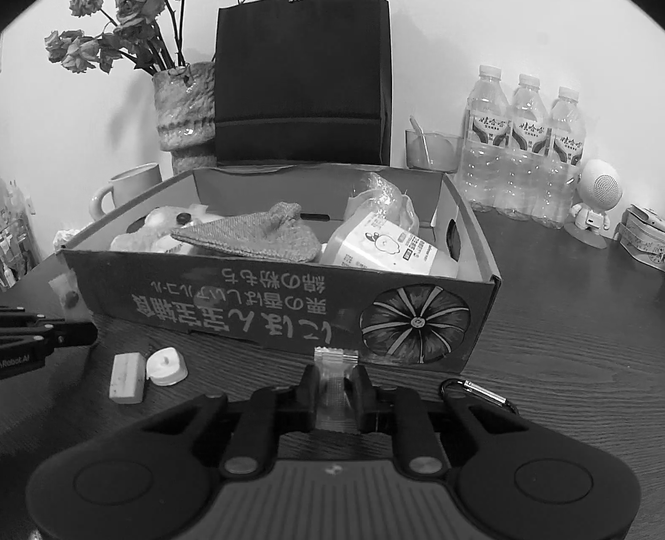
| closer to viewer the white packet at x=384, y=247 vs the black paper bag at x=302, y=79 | the white packet |
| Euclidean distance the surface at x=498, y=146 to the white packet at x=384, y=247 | 12.5 inches |
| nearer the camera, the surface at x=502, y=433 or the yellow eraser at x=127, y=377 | the surface at x=502, y=433 |
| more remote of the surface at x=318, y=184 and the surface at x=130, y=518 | the surface at x=318, y=184 |
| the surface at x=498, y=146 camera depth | 14.8 inches |
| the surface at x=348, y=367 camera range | 5.2 inches |
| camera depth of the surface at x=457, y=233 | 9.7 inches |
